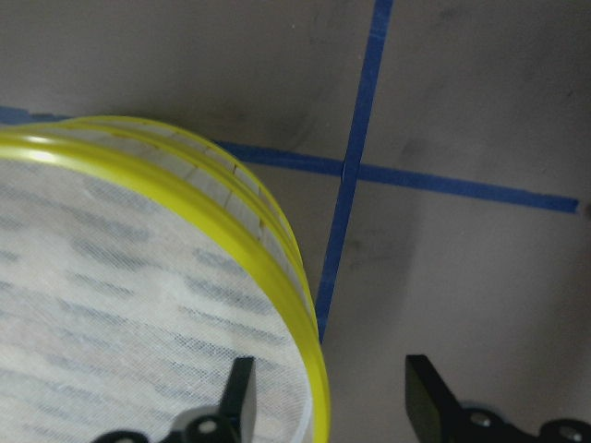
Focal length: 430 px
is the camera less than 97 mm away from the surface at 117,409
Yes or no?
No.

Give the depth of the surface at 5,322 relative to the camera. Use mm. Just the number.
217

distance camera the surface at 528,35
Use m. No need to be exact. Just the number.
0.28

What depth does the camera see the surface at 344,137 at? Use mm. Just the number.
296

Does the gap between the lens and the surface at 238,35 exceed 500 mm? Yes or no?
No.

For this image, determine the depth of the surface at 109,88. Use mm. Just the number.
287

